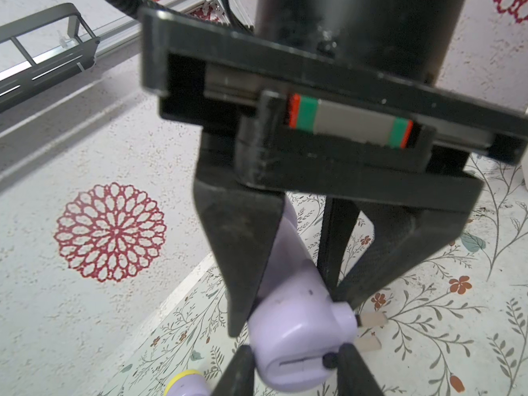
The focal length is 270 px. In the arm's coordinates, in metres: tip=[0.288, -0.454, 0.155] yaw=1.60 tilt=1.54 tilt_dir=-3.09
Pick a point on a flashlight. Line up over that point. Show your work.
Flashlight: at (296, 332)
Going straight down, the gripper lands at: (301, 356)
Gap right in the picture ≈ 0.006 m
Gap up in the picture ≈ -0.001 m
Picture right, in the arm's axes = (cos(yaw), sin(yaw)) = (cos(1.60), sin(1.60)) = (-0.029, 1.000)
Picture up, in the arm's axes = (-sin(yaw), cos(yaw)) = (-1.000, -0.029)
Move = gap right × picture right + gap up × picture up = 0.006 × (-0.029, 1.000) + (-0.001) × (-1.000, -0.029) = (0.001, 0.006) m
New position = tip + move = (0.288, -0.454) + (0.001, 0.006) = (0.289, -0.448) m
Length of the move = √(0.001² + 0.006²) = 0.006 m
Lined up before moving (within 0.02 m)? 0.006 < 0.02, so yes
